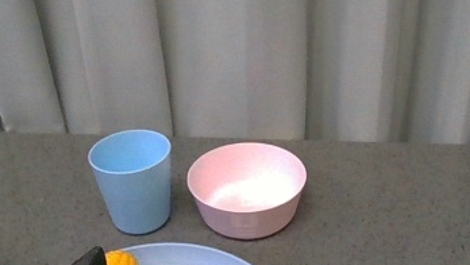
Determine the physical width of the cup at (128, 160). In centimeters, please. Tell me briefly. The real-world width of the cup at (128, 160) is close to 6.6 centimeters.
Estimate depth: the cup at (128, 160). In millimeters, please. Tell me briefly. Looking through the camera, the cup at (128, 160) is about 545 millimeters away.
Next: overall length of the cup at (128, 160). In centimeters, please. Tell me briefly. Measured end to end, the cup at (128, 160) is approximately 10.2 centimeters.
